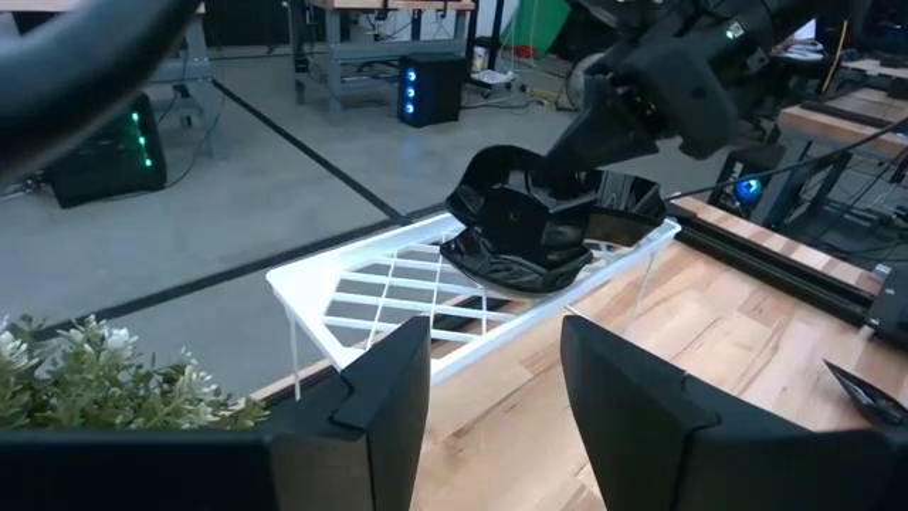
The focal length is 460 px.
**Question:** left or right to line up w/ the stacked plates at pixel (546, 249)? Format: JSON
**Answer:** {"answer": "right"}

